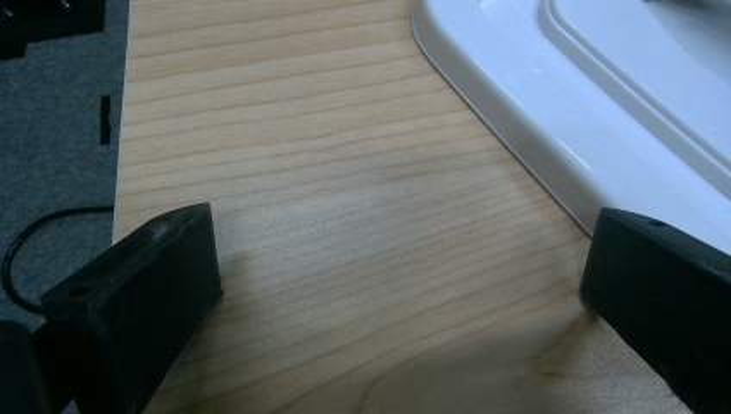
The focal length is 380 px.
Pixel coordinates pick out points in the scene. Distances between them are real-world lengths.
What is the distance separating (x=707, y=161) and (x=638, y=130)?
21mm

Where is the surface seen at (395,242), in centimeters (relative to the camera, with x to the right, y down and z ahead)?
(0.9, 1.0, 10.6)

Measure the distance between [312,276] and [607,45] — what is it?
0.126 m

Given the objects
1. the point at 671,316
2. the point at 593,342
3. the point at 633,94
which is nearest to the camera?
the point at 671,316

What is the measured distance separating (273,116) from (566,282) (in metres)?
0.102

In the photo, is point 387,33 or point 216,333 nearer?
point 216,333

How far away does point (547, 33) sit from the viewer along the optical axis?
131mm

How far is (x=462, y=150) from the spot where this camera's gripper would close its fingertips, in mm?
34

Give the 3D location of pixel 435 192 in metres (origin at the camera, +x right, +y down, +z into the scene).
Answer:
(0.021, -0.005, 0.113)

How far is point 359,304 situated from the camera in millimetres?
99

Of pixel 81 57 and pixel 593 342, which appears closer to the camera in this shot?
pixel 593 342

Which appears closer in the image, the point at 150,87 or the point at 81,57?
the point at 150,87

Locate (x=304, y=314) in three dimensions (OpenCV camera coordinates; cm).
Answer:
(-1.6, 2.8, 9.8)

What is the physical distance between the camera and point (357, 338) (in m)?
0.096

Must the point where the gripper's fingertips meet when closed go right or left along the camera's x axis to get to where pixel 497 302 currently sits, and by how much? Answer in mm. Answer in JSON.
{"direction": "right", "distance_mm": 26}

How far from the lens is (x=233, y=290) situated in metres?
0.101

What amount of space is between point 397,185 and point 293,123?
4.0 cm

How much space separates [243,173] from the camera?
11.5 centimetres

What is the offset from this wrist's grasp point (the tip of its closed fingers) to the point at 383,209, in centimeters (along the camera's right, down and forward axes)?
(-0.4, -0.7, -0.3)

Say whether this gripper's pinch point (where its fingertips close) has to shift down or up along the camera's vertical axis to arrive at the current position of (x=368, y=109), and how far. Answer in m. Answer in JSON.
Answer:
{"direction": "up", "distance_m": 0.040}

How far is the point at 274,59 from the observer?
0.439 ft

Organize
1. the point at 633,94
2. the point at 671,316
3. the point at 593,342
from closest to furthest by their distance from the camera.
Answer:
1. the point at 671,316
2. the point at 593,342
3. the point at 633,94

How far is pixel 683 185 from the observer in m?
0.107

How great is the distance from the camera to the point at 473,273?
10.3 centimetres

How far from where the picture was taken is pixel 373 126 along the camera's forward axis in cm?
12.2

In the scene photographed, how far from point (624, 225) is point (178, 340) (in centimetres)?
8.8

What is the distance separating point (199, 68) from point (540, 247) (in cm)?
12.7
